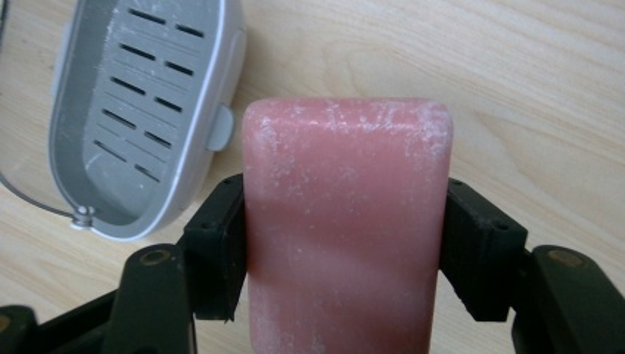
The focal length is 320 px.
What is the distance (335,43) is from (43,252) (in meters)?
0.23

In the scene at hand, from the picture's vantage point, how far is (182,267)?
2.49 inches

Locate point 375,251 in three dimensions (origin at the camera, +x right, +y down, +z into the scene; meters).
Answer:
(0.014, 0.017, 0.071)

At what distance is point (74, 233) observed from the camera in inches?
7.94

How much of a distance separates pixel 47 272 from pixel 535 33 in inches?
12.38

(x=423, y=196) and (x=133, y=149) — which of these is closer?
(x=423, y=196)

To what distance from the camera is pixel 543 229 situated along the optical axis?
0.534 feet

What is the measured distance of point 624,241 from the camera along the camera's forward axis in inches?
6.23

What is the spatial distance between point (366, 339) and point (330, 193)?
3.7 cm

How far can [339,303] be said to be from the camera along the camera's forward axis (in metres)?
0.07

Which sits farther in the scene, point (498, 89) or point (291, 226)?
point (498, 89)

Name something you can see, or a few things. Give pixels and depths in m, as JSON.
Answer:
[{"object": "soap dish", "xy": [139, 111], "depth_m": 0.148}]

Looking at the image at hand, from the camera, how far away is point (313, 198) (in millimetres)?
70

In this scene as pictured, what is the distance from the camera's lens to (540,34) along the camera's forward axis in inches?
5.97

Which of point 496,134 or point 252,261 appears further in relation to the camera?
point 496,134

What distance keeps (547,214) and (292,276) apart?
0.498 feet

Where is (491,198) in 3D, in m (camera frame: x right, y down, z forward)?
(0.093, 0.011, 0.164)

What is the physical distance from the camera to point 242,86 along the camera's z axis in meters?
0.17
